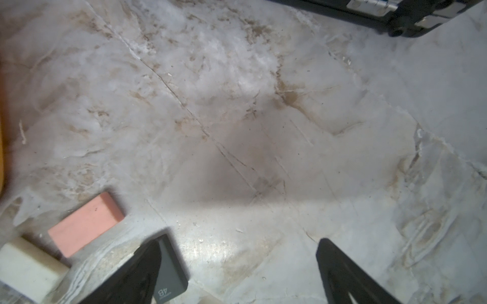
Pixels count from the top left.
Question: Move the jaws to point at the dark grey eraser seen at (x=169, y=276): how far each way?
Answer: left: 5.6 centimetres, down: 5.4 centimetres

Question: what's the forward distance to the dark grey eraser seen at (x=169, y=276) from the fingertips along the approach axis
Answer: approx. 1.6 centimetres

